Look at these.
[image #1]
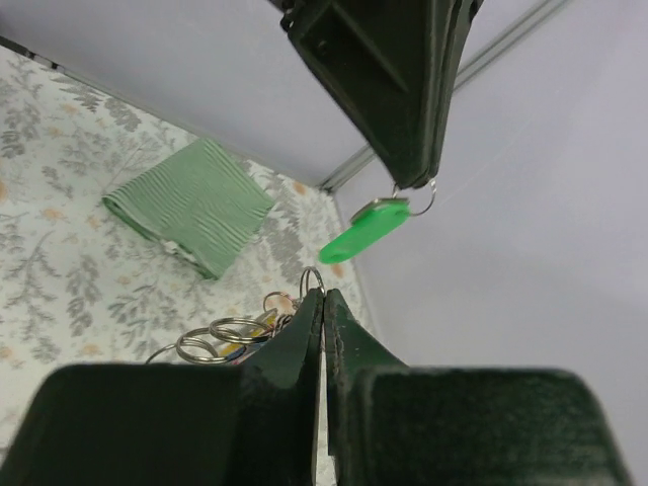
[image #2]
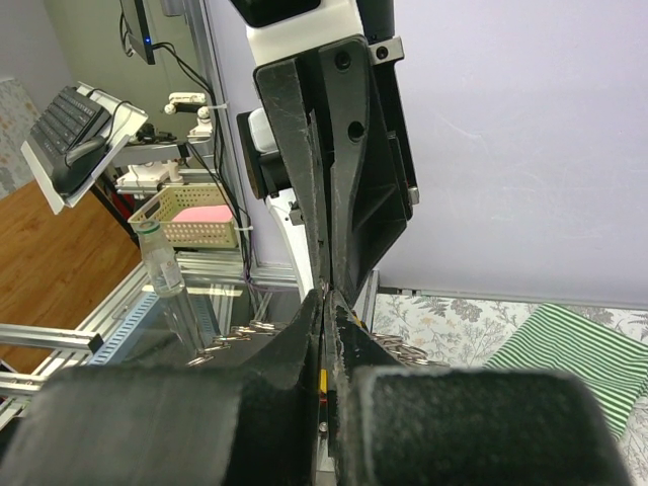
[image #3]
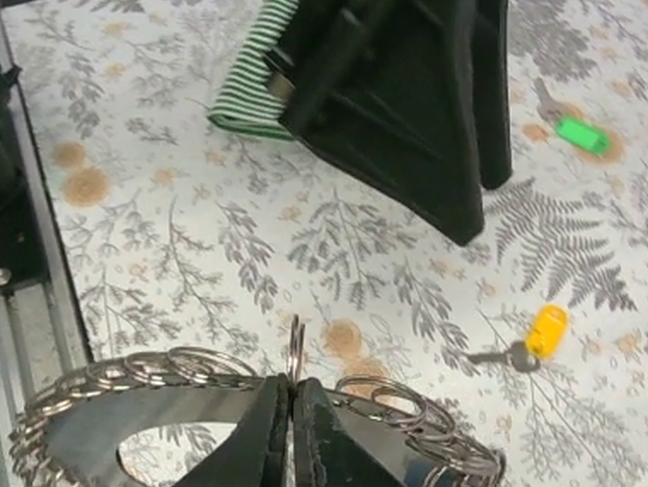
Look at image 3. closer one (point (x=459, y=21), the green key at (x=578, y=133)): Point (x=459, y=21)
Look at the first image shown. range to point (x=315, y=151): 969 mm
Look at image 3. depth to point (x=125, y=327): 498 mm
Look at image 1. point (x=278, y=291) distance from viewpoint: 696 mm
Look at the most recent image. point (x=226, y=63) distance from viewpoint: 649 mm
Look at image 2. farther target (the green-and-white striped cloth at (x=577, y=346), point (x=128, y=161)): Point (x=128, y=161)
